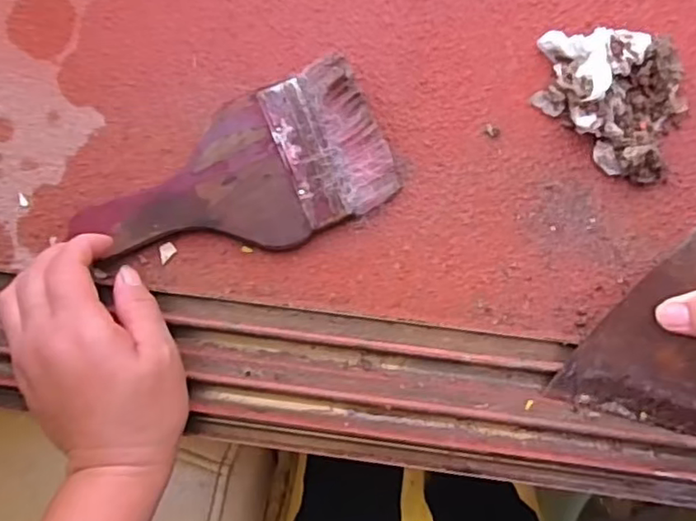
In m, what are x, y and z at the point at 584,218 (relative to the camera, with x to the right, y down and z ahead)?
(0.140, -0.025, 0.371)

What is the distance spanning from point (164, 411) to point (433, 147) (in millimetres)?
214

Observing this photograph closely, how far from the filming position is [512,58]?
0.375m

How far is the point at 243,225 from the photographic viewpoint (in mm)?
371

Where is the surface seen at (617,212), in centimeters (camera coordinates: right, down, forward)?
(16.0, -2.9, 37.1)

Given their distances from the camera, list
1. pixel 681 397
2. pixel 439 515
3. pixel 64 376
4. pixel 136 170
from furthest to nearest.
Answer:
pixel 439 515
pixel 136 170
pixel 681 397
pixel 64 376

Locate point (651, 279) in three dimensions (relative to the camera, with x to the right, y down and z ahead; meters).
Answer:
(0.156, 0.010, 0.322)

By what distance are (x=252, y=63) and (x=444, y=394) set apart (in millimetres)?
230

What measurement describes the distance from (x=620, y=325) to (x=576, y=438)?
0.072 meters

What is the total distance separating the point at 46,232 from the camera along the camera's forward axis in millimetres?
390

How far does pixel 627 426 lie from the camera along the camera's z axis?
34.9 centimetres

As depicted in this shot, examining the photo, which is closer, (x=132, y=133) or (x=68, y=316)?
(x=68, y=316)

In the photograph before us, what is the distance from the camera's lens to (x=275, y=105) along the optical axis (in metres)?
0.368

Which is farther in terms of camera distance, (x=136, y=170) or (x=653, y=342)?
(x=136, y=170)

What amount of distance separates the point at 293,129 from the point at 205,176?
0.059 m

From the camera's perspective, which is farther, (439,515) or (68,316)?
(439,515)

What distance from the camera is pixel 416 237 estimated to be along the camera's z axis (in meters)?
0.378

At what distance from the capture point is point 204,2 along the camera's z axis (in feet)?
1.260

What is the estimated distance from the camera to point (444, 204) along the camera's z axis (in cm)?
37.7

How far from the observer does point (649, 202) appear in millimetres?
369

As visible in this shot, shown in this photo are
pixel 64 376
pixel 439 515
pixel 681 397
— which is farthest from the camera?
pixel 439 515

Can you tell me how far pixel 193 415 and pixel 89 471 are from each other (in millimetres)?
63

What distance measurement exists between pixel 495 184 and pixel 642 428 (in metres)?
0.161
